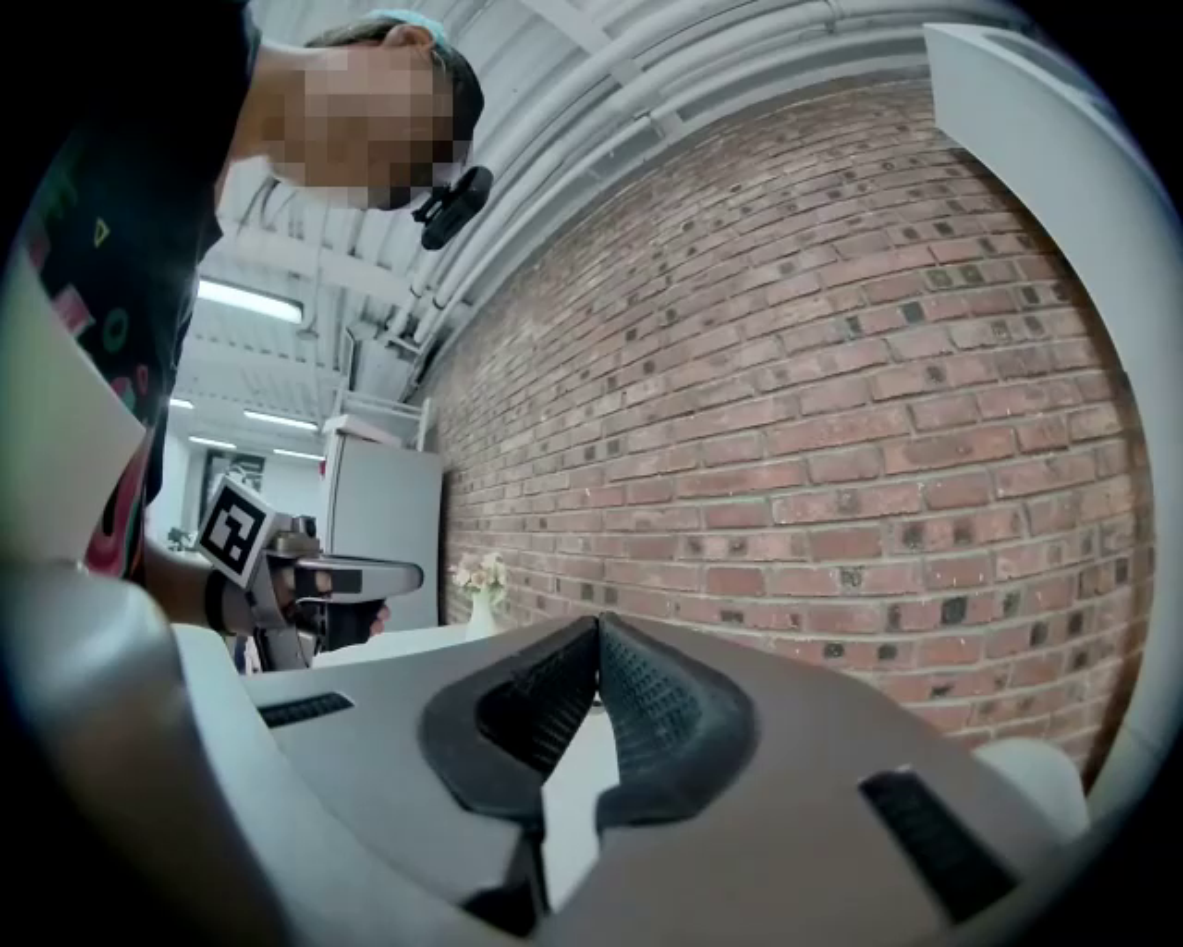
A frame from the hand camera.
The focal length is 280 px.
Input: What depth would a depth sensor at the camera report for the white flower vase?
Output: 733mm
